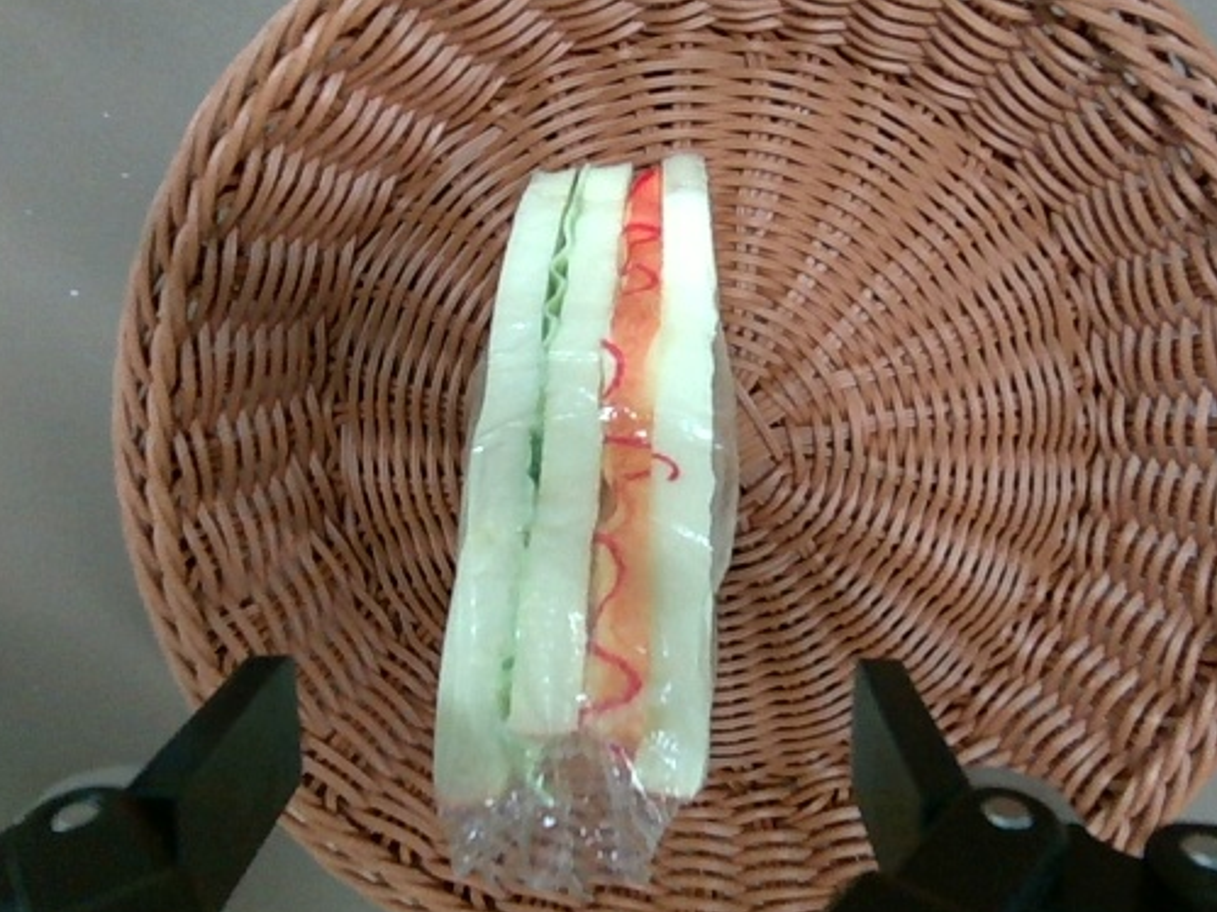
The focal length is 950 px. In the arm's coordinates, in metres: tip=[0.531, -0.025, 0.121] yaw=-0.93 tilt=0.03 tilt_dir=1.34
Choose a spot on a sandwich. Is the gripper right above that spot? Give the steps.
Sandwich: pixel (601, 481)
Where the gripper would land: (583, 669)
Offset right in the image ≈ 0.002 m
Offset up in the image ≈ 0.028 m
Image right, in the arm's axes = (cos(yaw), sin(yaw)) = (cos(-0.93), sin(-0.93)) = (0.598, -0.802)
Image up, in the arm's axes = (-sin(yaw), cos(yaw)) = (0.802, 0.598)
Move = offset right * image right + offset up * image up = 0.002 * (0.598, -0.802) + 0.028 * (0.802, 0.598) = (0.024, 0.015) m
New position = tip + move = (0.531, -0.025) + (0.024, 0.015) = (0.555, -0.010) m
Distance to move = sqrt(0.024^2 + 0.015^2) = 0.028 m
Lined up (within 0.02 m)? 0.028 >= 0.02, so no
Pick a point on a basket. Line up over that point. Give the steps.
Basket: pixel (1037, 386)
Where the gripper would land: (583, 669)
Offset right in the image ≈ 0.117 m
Offset up in the image ≈ 0.033 m
Image right, in the arm's axes = (cos(yaw), sin(yaw)) = (cos(-0.93), sin(-0.93)) = (0.598, -0.802)
Image up, in the arm's axes = (-sin(yaw), cos(yaw)) = (0.802, 0.598)
Move = offset right * image right + offset up * image up = 0.117 * (0.598, -0.802) + 0.033 * (0.802, 0.598) = (0.096, -0.074) m
New position = tip + move = (0.531, -0.025) + (0.096, -0.074) = (0.627, -0.099) m
Distance to move = sqrt(0.096^2 + (-0.074)^2) = 0.121 m
Lined up before the move (within 0.02 m)? 0.121 >= 0.02, so no
